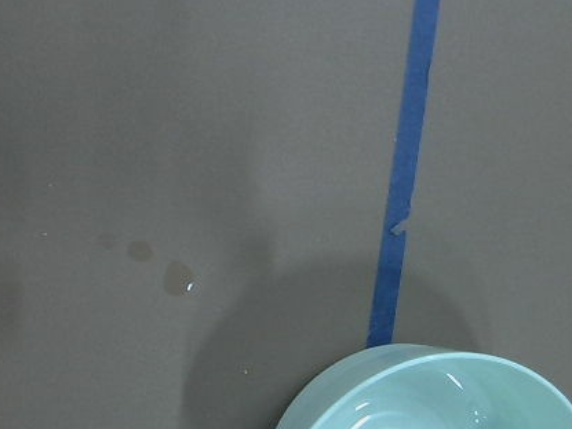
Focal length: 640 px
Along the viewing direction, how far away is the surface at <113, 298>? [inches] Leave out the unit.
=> 8.5
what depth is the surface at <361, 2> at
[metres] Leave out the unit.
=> 0.222
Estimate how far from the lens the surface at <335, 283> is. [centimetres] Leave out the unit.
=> 23.3
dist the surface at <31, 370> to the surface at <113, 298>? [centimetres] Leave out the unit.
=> 3.5
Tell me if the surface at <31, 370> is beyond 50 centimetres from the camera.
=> No.
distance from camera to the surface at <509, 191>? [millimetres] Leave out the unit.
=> 244
